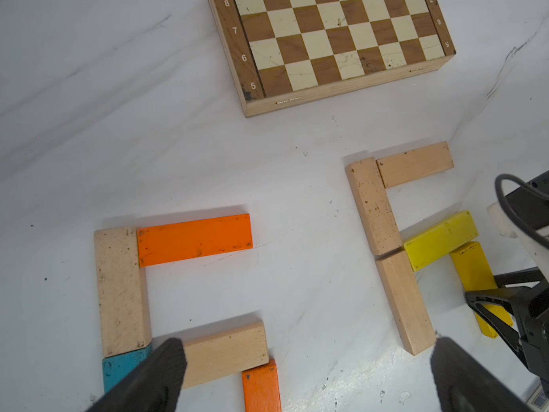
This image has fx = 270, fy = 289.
I need to move sideways to line up with the yellow block at x=454, y=232, and the move is 15.3 cm right.
To reach the orange block at x=167, y=243, the hand has to go left.
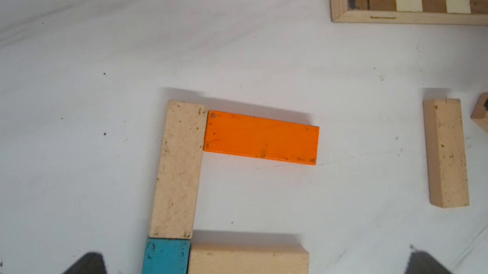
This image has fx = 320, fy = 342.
I need to move sideways to line up with the orange top bar at x=238, y=135, and the move is 1.4 cm left.
